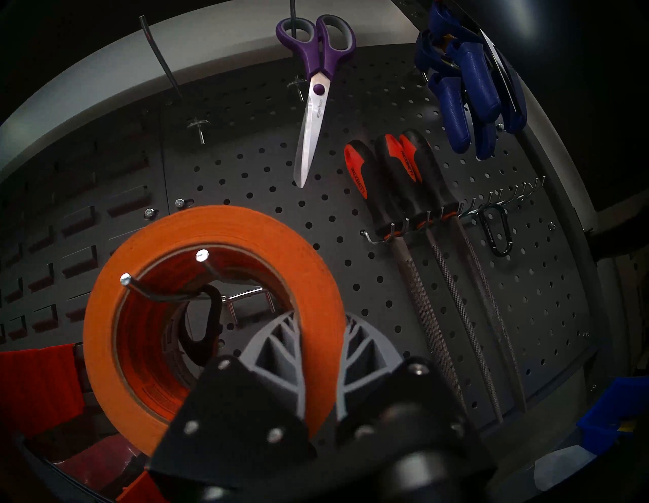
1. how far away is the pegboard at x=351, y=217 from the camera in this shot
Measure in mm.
258 mm
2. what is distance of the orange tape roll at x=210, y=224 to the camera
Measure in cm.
10.8 cm
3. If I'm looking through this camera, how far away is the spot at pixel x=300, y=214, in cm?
25.7 cm
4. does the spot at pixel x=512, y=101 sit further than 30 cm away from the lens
No
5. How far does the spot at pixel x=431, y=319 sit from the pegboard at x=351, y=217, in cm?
12.6 cm
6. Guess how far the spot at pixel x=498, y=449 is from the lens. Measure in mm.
206 mm
